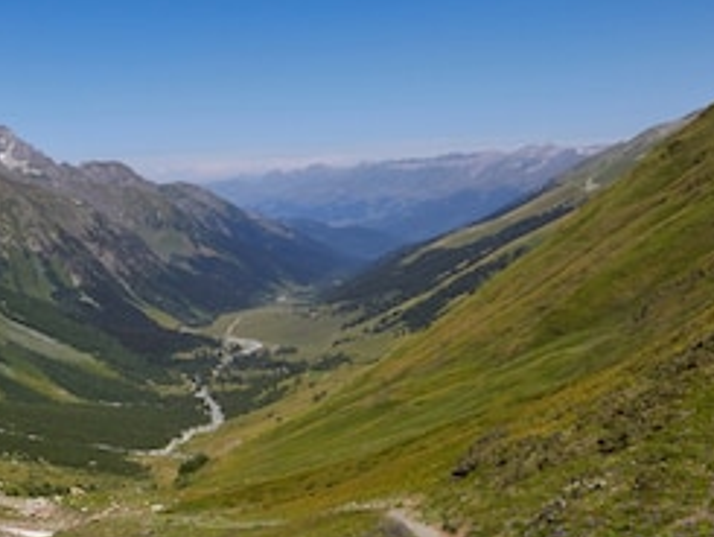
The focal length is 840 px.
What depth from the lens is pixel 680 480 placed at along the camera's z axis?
3865 centimetres

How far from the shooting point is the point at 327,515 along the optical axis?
66.7m

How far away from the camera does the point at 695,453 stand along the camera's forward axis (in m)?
41.2

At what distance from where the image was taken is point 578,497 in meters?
42.2

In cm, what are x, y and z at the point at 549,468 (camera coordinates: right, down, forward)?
(1096, 1220, 5298)

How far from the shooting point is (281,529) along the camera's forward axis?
65.7m

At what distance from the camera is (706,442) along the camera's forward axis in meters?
42.2

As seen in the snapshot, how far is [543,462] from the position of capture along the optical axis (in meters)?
54.7

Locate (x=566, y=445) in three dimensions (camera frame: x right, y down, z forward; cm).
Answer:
(1228, 1114, 5491)

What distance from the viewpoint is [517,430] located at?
71.7 m

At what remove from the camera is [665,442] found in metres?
45.1

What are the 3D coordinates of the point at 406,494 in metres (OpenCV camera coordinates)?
(3.74, 18.52, 69.04)
